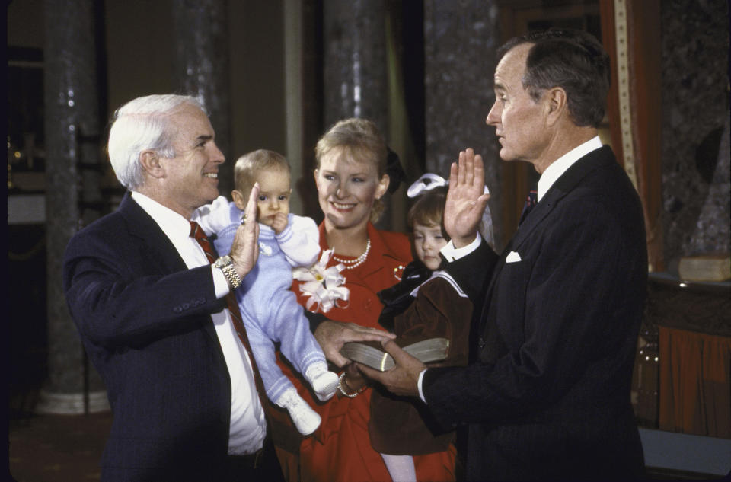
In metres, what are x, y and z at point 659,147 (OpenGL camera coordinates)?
(1.84, 0.59, -4.33)

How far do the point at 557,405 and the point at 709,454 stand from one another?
1701 millimetres

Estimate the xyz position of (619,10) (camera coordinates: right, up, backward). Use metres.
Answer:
(1.48, 1.35, -4.04)

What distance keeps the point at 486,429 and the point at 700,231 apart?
3156mm

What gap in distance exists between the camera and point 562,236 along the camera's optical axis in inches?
69.1

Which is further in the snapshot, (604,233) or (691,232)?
(691,232)

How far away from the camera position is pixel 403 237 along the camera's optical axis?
2.63 meters

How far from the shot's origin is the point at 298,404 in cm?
235

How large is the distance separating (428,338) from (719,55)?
3.57 meters

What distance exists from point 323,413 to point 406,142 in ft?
9.47

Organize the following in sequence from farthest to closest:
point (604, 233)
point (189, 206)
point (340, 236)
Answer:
point (340, 236)
point (189, 206)
point (604, 233)

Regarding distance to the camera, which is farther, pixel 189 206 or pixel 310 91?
pixel 310 91

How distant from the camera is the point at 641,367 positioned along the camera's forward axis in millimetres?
4113

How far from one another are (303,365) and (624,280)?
1.07 metres

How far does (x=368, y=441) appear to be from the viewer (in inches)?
92.4

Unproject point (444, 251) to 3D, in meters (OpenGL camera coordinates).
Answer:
(0.26, -0.04, -2.31)

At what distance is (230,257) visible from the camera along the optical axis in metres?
1.92

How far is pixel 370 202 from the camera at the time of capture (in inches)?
99.2

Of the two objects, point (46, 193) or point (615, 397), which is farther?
point (46, 193)

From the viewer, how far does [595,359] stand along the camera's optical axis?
1786 millimetres

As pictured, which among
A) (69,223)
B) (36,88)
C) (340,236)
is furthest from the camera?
(36,88)

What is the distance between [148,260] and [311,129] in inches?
97.5

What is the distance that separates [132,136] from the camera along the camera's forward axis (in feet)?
6.83
